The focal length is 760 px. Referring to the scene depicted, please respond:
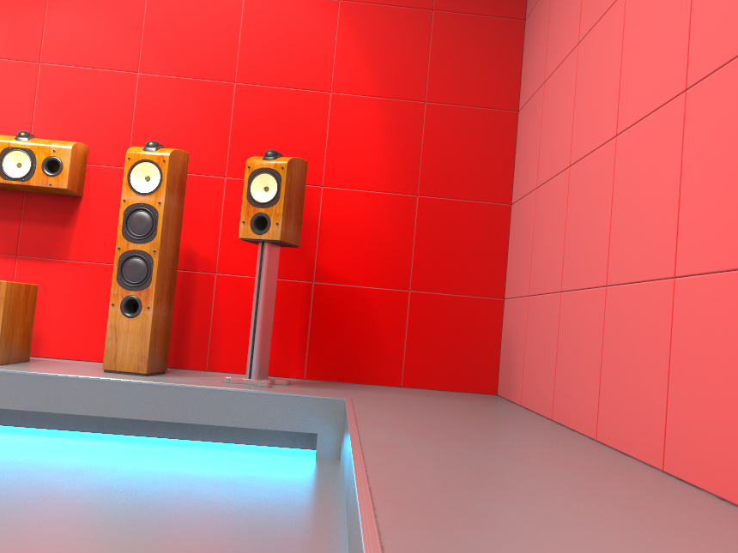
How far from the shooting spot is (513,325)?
3711 millimetres

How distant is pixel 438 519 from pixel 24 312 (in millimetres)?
2782

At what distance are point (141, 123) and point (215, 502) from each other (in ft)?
7.68

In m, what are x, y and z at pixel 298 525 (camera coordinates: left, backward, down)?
(0.19, -2.08, 0.68)

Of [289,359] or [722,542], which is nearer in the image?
[722,542]

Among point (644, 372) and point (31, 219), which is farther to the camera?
point (31, 219)

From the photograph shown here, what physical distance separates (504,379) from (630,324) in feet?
5.31

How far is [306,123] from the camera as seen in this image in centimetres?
397

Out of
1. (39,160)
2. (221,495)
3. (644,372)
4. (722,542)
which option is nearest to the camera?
(722,542)

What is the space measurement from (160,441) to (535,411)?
5.15 ft

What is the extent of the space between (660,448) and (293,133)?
8.53ft

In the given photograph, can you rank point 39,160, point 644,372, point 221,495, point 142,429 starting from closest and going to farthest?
point 644,372, point 221,495, point 142,429, point 39,160

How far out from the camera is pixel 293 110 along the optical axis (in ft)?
13.0

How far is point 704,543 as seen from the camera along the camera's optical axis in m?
1.25

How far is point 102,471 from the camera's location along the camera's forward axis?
2.54 m

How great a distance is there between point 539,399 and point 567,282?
0.55 meters

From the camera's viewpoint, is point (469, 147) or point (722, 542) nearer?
point (722, 542)

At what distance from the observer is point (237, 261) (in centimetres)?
391

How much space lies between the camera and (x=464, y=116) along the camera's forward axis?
401 centimetres

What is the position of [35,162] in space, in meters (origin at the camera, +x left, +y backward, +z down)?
(1.60, -3.67, -0.55)

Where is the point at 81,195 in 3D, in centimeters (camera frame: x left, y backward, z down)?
(146, -387, -41)

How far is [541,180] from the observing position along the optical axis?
343 centimetres

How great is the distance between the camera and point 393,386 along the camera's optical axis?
3.91m
